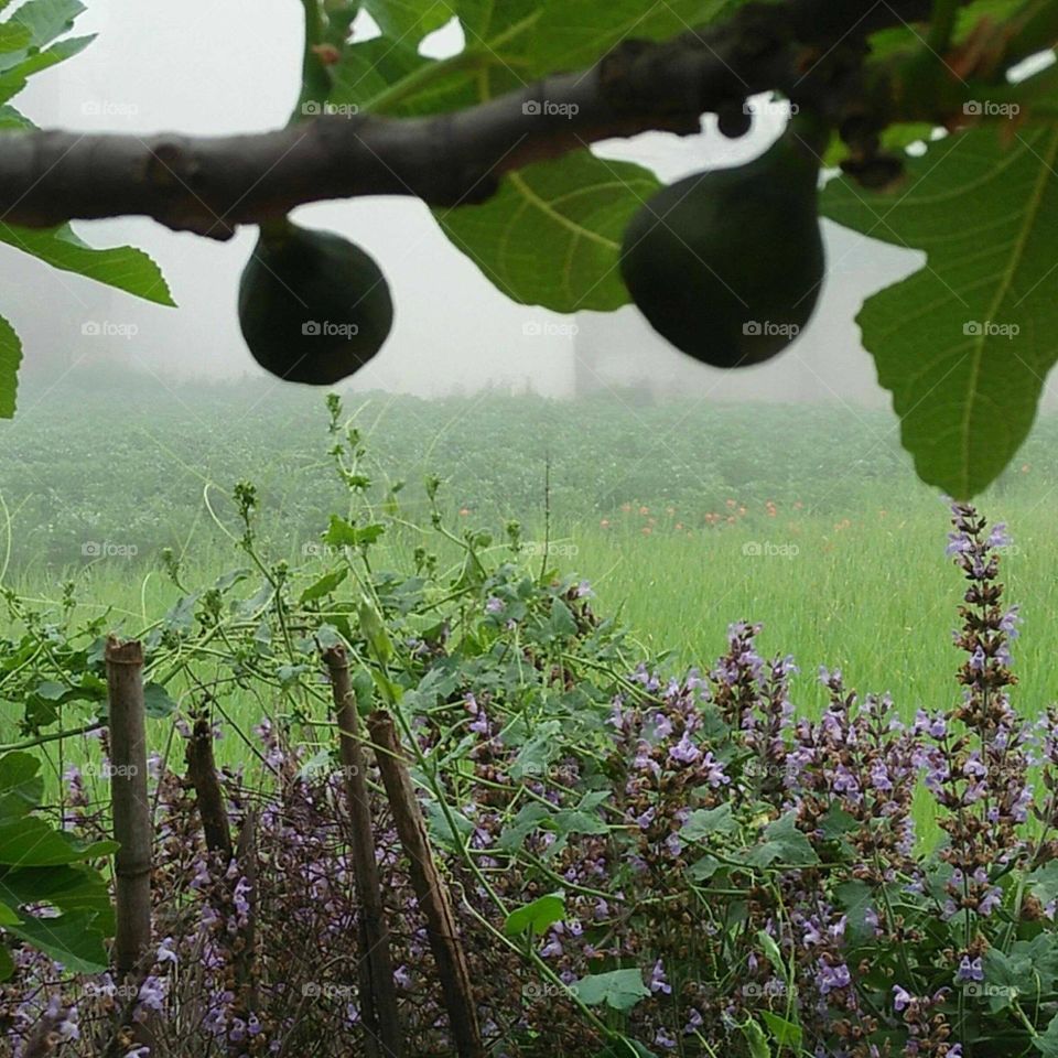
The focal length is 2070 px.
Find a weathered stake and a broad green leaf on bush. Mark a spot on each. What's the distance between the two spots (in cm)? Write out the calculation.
Weathered stake: pixel (128, 805), depth ≈ 183.2 cm
Broad green leaf on bush: pixel (556, 230), depth ≈ 63.1 cm
Offset in the image plane ≈ 49.4 cm
Depth offset = 183.2 - 63.1 = 120.1 cm
Distance = √(offset in the image plane² + depth offset²) = √(49.4² + 120.1²) = 129.9 cm
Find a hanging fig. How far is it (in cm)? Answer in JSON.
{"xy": [733, 255], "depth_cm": 51.3}
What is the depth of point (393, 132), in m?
0.498
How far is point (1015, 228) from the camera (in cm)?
58.5
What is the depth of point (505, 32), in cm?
56.2
